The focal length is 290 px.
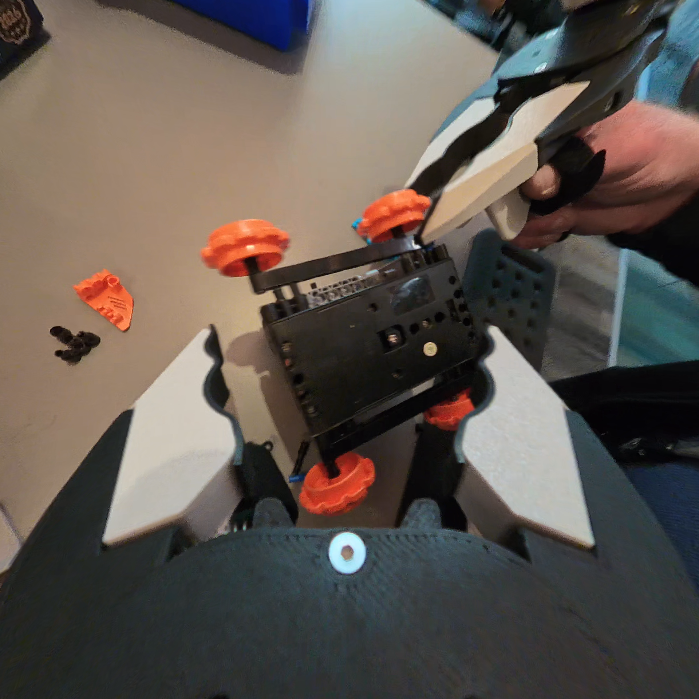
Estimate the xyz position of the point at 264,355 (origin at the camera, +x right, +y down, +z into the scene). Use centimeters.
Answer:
(-6.9, 0.5, 23.6)

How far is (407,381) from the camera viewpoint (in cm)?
14.8

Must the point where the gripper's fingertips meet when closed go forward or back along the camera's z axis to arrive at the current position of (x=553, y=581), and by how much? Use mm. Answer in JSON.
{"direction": "back", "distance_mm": 103}

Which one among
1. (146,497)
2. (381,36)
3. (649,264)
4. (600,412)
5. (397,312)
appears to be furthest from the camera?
(649,264)

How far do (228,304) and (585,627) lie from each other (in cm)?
24.6

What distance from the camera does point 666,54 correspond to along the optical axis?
8.183ft

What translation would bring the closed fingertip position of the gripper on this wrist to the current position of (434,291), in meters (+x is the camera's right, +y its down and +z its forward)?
(0.044, -0.015, 0.002)

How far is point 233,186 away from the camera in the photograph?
0.834 ft

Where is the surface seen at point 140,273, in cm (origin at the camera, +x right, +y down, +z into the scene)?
(-15.9, -5.8, 22.2)

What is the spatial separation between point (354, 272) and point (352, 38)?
276mm

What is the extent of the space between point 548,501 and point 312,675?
52 millimetres

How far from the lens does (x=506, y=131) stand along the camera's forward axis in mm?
153

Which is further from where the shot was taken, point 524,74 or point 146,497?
point 524,74

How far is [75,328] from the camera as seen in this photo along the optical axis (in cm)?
20.5

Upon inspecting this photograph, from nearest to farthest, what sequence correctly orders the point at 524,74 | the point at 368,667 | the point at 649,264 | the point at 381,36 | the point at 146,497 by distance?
1. the point at 368,667
2. the point at 146,497
3. the point at 524,74
4. the point at 381,36
5. the point at 649,264

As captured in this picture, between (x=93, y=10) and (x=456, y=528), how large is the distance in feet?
1.722

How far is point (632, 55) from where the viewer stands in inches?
5.33

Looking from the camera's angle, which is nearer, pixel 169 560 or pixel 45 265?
pixel 169 560

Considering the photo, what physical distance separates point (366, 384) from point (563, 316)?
6.522 feet

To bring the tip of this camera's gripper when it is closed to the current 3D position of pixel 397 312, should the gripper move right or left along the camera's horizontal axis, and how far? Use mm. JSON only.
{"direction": "right", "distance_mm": 24}

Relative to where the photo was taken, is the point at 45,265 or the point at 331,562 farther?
the point at 45,265

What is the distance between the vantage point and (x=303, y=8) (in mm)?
254

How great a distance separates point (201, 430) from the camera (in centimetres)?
7.6

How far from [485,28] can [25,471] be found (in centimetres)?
264.6

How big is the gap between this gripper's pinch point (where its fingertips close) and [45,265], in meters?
0.225

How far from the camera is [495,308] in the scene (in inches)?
11.12

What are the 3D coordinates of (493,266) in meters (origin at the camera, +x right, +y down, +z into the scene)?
(0.144, -0.083, 0.293)
